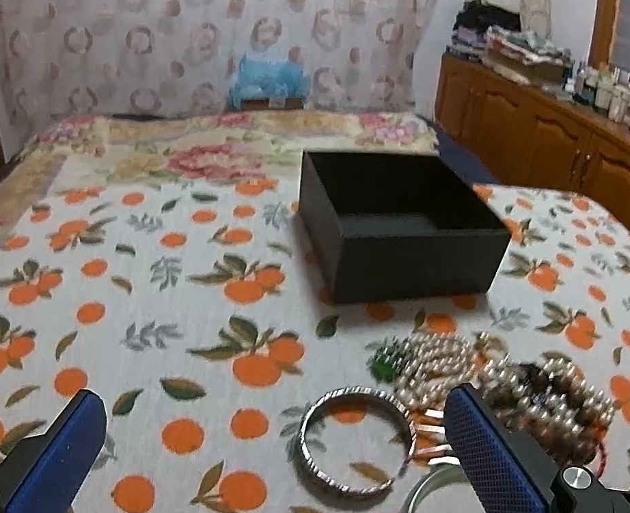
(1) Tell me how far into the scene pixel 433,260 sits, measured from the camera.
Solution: approx. 27.0 cm
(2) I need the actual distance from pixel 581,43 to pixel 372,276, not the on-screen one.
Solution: approx. 215.0 cm
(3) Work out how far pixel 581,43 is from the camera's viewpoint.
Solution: approx. 158.7 cm
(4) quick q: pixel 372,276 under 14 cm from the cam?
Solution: no
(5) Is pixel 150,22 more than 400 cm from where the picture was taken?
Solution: no
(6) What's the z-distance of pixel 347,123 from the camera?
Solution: approx. 145.3 cm
